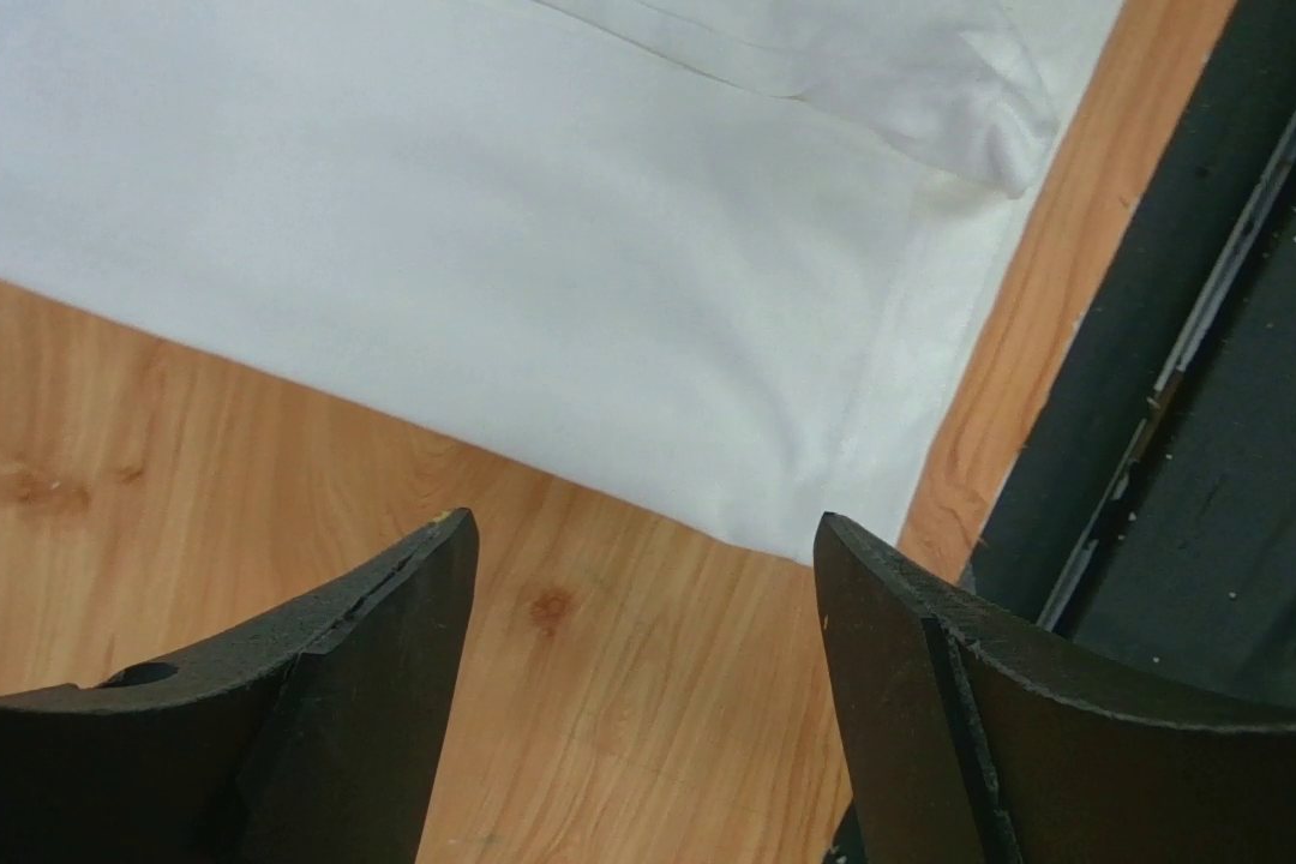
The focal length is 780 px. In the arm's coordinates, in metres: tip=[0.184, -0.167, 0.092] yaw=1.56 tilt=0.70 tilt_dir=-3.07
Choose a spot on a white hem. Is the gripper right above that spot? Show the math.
White hem: at (593, 471)
Where the gripper would land: (667, 451)
Gap right in the picture: about -0.023 m
Gap up in the picture: about -0.006 m
Picture right, in the arm's axes = (cos(yaw), sin(yaw)) = (cos(1.56), sin(1.56)) = (0.011, 1.000)
Picture up, in the arm's axes = (-sin(yaw), cos(yaw)) = (-1.000, 0.011)
Move = gap right * picture right + gap up * picture up = -0.023 * (0.011, 1.000) + (-0.006) * (-1.000, 0.011) = (0.006, -0.023) m
Target = tip + move = (0.184, -0.167) + (0.006, -0.023) = (0.190, -0.190) m
Distance to move = sqrt(0.006^2 + (-0.023)^2) = 0.024 m
Lined up (within 0.02 m)? 0.024 >= 0.02, so no
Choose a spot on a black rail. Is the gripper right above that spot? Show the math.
Black rail: at (1242, 360)
Where the gripper would land: (667, 451)
Gap right in the picture: about 0.166 m
Gap up in the picture: about 0.031 m
Picture right, in the arm's axes = (cos(yaw), sin(yaw)) = (cos(1.56), sin(1.56)) = (0.011, 1.000)
Picture up, in the arm's axes = (-sin(yaw), cos(yaw)) = (-1.000, 0.011)
Move = gap right * picture right + gap up * picture up = 0.166 * (0.011, 1.000) + 0.031 * (-1.000, 0.011) = (-0.029, 0.166) m
Target = tip + move = (0.184, -0.167) + (-0.029, 0.166) = (0.155, -0.001) m
Distance to move = sqrt((-0.029)^2 + 0.166^2) = 0.169 m
Lined up (within 0.02 m)? 0.169 >= 0.02, so no
